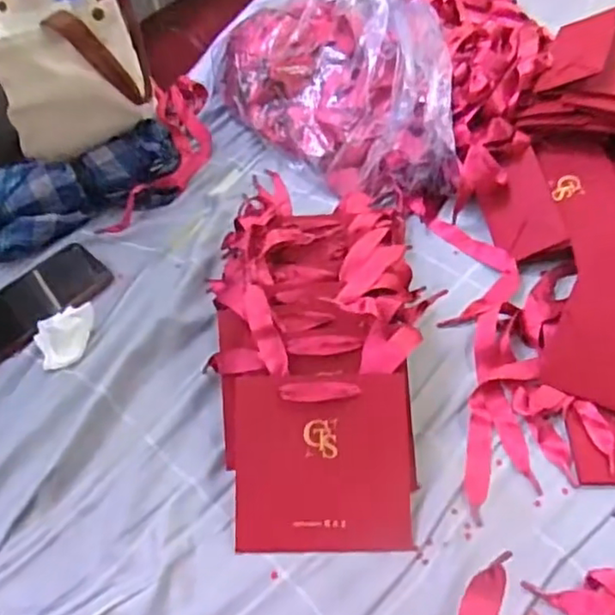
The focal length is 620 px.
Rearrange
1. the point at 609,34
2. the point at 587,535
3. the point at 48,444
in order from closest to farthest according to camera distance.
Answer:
1. the point at 587,535
2. the point at 48,444
3. the point at 609,34

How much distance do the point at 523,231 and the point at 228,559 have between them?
1.406 ft

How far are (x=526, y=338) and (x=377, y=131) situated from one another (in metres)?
0.29

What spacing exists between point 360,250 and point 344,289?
0.04 m

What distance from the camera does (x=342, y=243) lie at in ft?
1.96

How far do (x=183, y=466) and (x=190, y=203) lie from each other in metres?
0.33

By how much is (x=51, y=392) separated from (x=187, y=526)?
189mm

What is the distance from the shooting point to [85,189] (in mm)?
695

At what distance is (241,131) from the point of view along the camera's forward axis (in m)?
0.78

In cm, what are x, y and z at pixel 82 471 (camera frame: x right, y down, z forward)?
(-19.3, 14.1, 53.1)

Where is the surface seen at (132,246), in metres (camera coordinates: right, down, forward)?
(-0.197, -0.068, 0.695)

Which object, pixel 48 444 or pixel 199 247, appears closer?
pixel 48 444

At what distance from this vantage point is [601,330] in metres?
0.55

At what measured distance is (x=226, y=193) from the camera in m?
0.73

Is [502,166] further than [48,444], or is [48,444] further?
[502,166]

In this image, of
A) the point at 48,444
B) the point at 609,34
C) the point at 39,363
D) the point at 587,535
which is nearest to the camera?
the point at 587,535

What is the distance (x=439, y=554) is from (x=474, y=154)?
398mm

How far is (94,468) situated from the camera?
532 mm

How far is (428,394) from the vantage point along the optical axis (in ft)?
1.86

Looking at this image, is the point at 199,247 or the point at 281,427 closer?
the point at 281,427

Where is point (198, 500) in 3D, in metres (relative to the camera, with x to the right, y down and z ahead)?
(-0.090, 0.160, 0.512)

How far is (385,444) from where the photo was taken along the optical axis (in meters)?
0.50

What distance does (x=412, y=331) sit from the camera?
20.85 inches
